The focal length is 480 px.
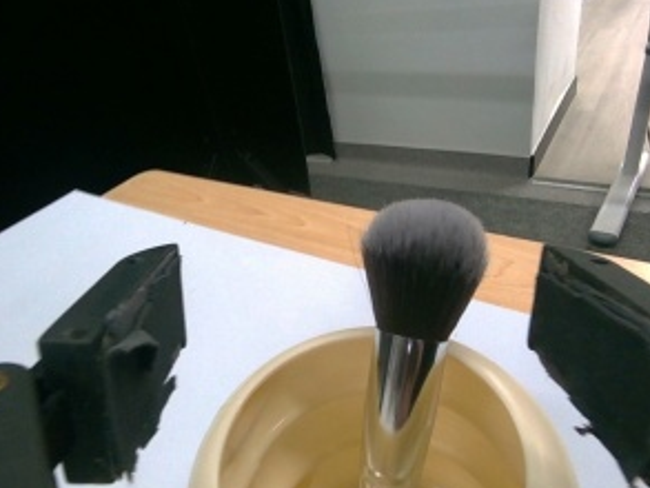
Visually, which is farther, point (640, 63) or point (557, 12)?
point (640, 63)

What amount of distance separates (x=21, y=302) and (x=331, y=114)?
5.159 feet

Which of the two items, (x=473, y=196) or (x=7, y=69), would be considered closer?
(x=7, y=69)

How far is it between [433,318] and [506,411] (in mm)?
56

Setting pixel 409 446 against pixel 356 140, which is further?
pixel 356 140

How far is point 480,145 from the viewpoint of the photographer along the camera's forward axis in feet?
5.370

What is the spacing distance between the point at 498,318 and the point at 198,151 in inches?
44.36

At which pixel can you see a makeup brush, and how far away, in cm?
(420, 342), 9.3 cm

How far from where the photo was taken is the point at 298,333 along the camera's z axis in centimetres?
30.3

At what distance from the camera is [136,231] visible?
0.448 m

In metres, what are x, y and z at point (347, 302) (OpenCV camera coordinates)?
(0.014, 0.039, 0.320)

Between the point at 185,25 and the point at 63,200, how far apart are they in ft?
2.583

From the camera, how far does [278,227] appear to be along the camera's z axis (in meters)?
0.450

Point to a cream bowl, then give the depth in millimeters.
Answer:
(287, 429), 168 millimeters

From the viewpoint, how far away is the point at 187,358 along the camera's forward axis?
0.991ft

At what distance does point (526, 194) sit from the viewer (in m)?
1.553

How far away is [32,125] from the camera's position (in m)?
0.881

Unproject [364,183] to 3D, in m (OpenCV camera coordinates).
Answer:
(0.144, -0.222, 1.775)

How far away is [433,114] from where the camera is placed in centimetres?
164.5
